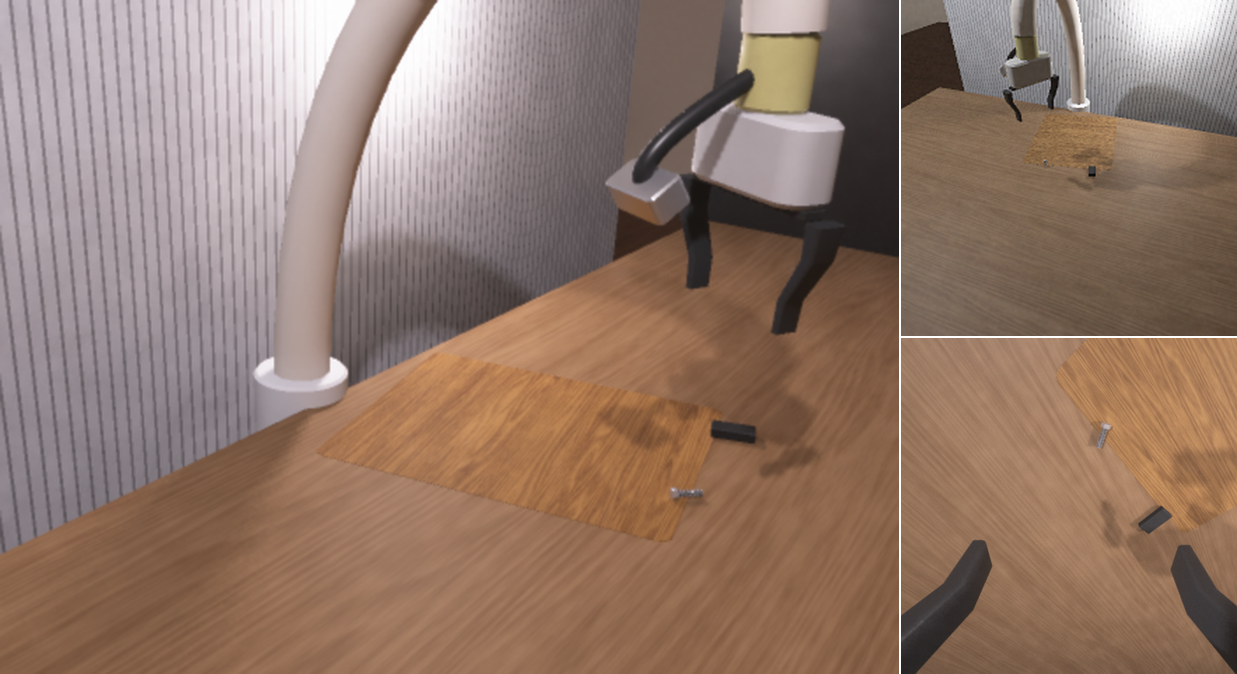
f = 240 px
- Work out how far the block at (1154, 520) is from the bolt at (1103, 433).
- 13.4 centimetres
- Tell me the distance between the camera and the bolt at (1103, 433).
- 24.6 centimetres
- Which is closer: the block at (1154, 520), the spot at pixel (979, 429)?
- The spot at pixel (979, 429)
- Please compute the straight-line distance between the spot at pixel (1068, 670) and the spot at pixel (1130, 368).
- 66.5 centimetres
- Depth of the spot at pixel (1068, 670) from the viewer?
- 60.3 centimetres
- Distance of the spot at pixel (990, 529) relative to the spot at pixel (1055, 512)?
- 9.4 centimetres
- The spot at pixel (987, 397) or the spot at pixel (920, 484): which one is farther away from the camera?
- The spot at pixel (920, 484)
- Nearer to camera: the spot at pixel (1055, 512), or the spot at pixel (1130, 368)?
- The spot at pixel (1130, 368)
